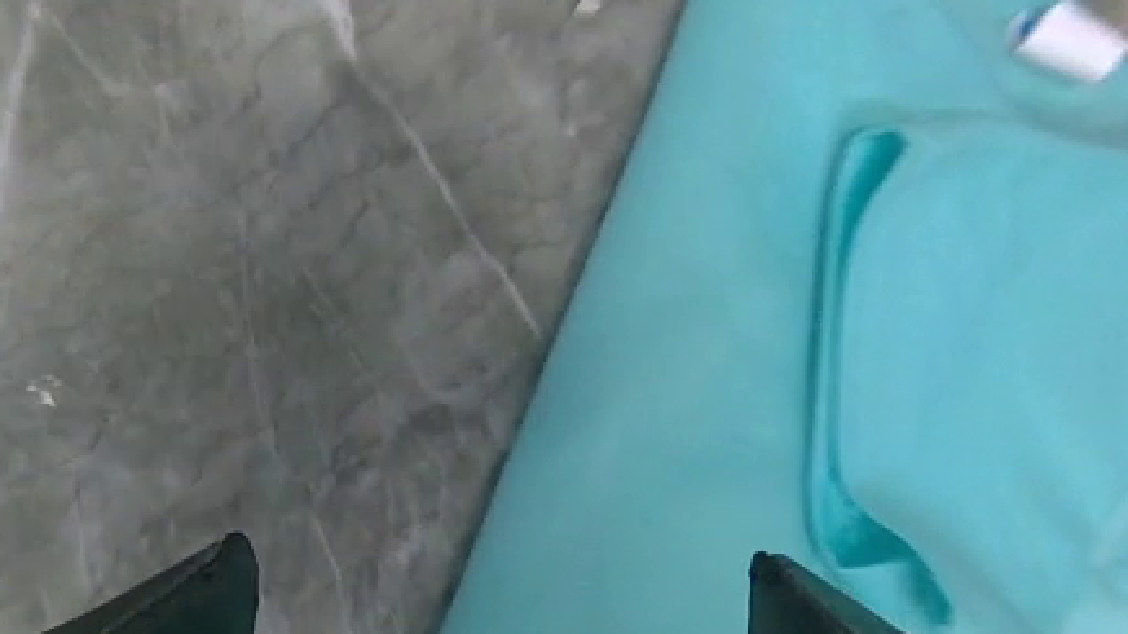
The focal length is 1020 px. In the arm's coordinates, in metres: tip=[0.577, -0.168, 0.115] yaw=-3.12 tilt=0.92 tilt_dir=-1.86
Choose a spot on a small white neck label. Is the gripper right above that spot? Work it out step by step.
Small white neck label: pixel (1069, 42)
Spot straight below the gripper: (374, 522)
Gap right in the image: about 0.183 m
Gap up in the image: about 0.127 m
Image right, in the arm's axes = (cos(yaw), sin(yaw)) = (cos(-3.12), sin(-3.12)) = (-1.000, -0.022)
Image up, in the arm's axes = (-sin(yaw), cos(yaw)) = (0.022, -1.000)
Move = gap right * image right + gap up * image up = 0.183 * (-1.000, -0.022) + 0.127 * (0.022, -1.000) = (-0.180, -0.131) m
New position = tip + move = (0.577, -0.168) + (-0.180, -0.131) = (0.397, -0.299) m
Distance to move = sqrt((-0.180)^2 + (-0.131)^2) = 0.223 m
Lined up (within 0.02 m)? 0.223 >= 0.02, so no
